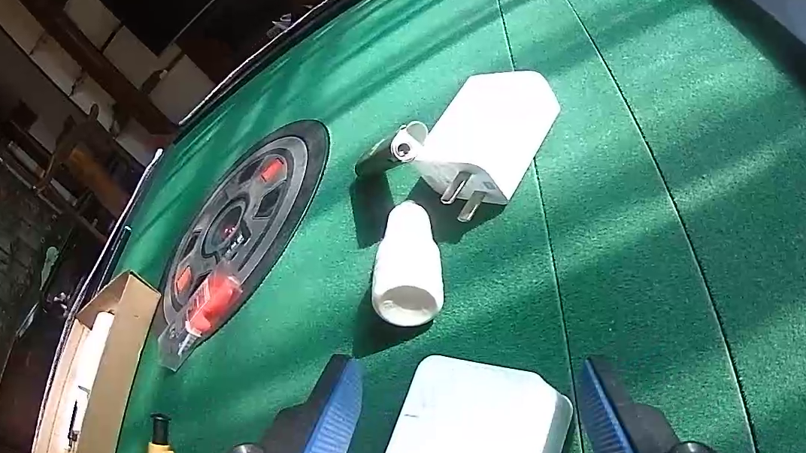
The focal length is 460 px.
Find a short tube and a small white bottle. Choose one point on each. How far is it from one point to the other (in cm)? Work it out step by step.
Short tube: at (398, 149), depth ≈ 20.0 cm
Small white bottle: at (408, 273), depth ≈ 16.6 cm
Offset in the image plane ≈ 5.3 cm
Depth offset = 20.0 - 16.6 = 3.4 cm
Straight-line distance = √(offset in the image plane² + depth offset²) = √(5.3² + 3.4²) = 6.3 cm
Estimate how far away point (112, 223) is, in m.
1.324
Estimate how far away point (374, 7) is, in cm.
51.8
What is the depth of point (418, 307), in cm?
17.1
